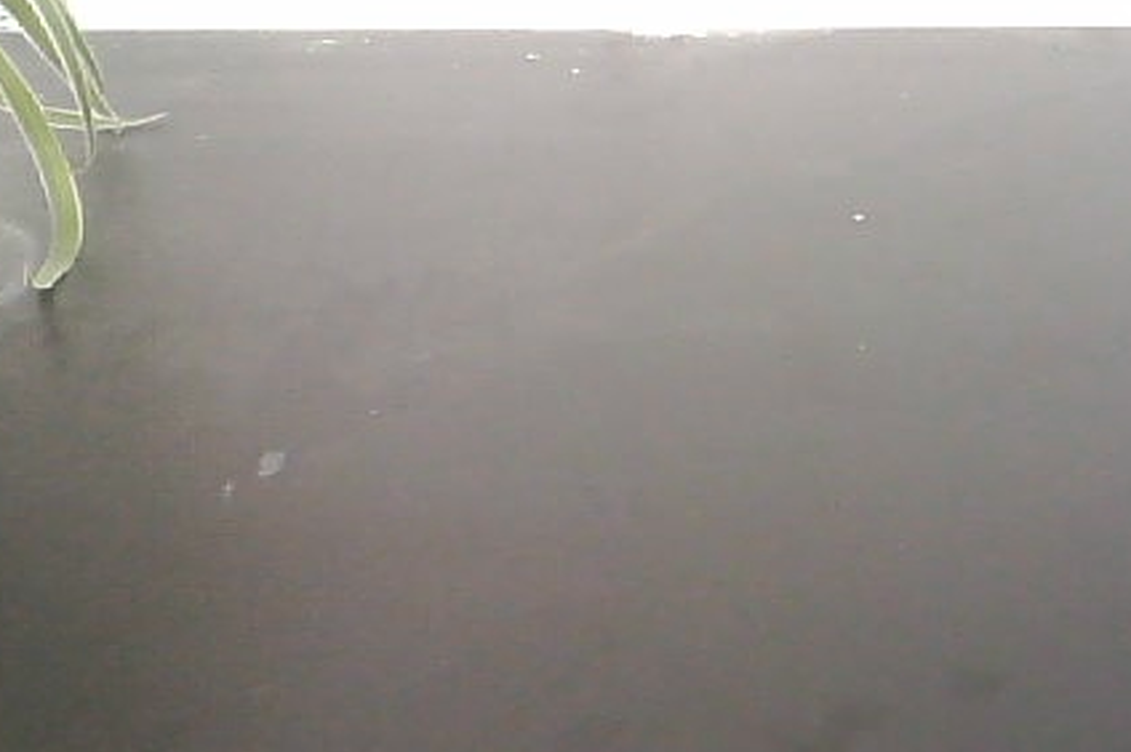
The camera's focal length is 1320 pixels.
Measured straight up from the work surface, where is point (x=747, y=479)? 0.0 in.
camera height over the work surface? 8.7 in.
